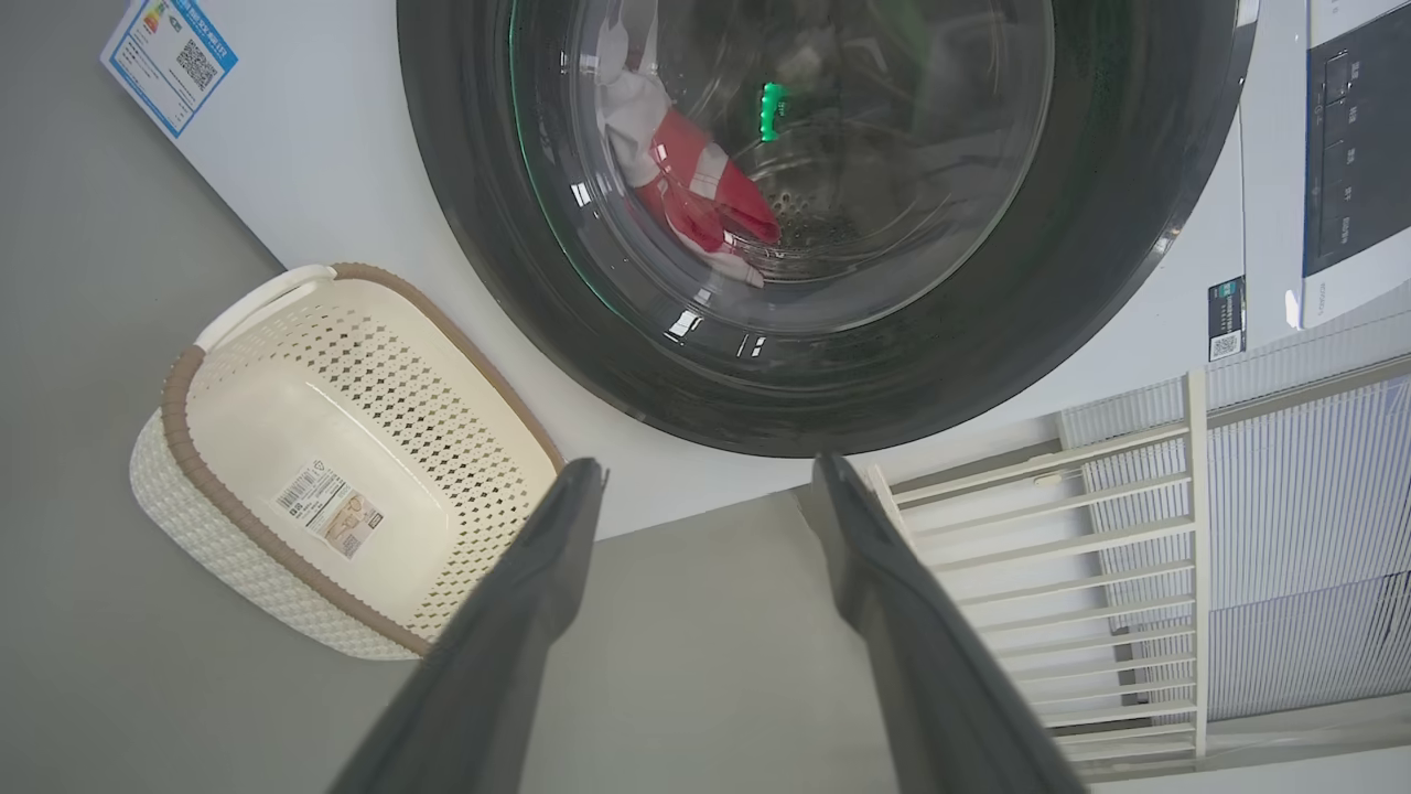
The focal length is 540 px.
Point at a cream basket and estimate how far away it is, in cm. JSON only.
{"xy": [345, 455], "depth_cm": 46.3}
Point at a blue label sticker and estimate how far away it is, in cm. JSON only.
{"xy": [173, 58], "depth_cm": 34.0}
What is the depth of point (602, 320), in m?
0.41
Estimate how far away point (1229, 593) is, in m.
1.55
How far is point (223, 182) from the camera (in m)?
0.39
